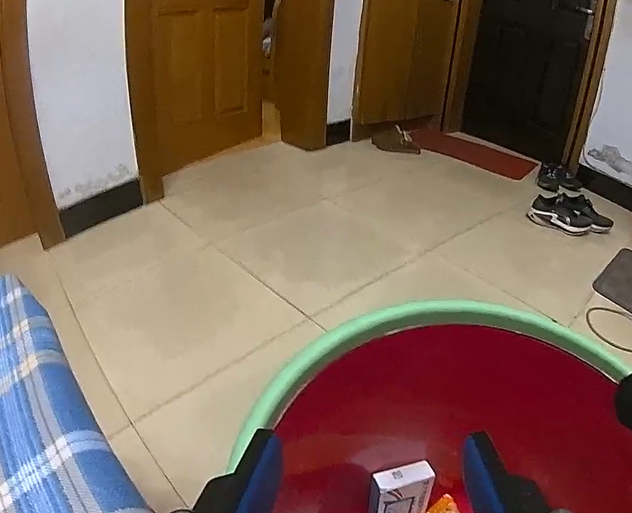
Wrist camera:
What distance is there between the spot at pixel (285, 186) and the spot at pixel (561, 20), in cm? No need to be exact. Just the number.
182
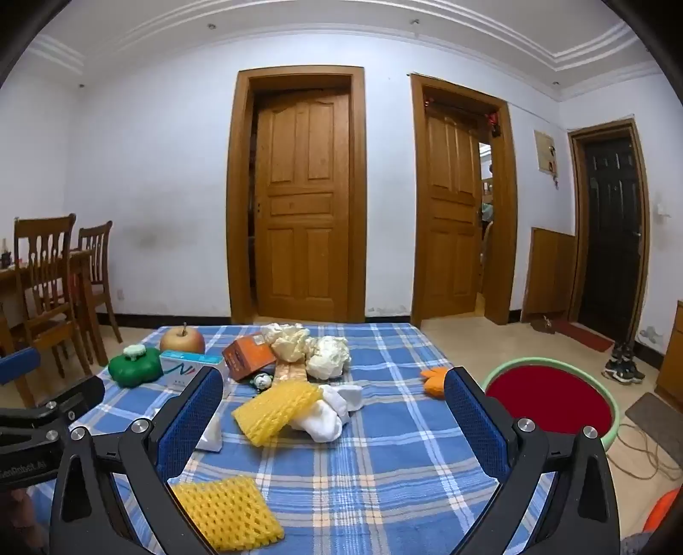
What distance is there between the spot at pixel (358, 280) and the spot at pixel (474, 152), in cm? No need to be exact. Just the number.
176
